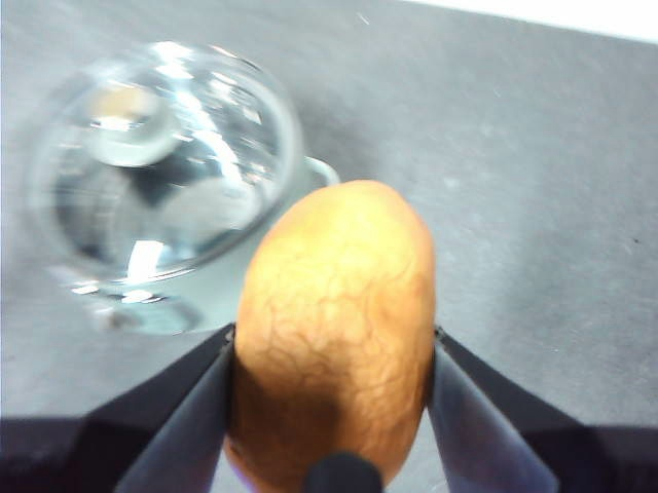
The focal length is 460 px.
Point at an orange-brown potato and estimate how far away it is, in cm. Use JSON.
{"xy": [334, 333], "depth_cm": 9.4}
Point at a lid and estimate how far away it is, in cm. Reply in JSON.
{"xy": [192, 180], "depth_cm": 49.8}
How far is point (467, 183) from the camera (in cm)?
49.8
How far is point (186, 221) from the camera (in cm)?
48.6
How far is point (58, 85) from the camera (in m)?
0.638
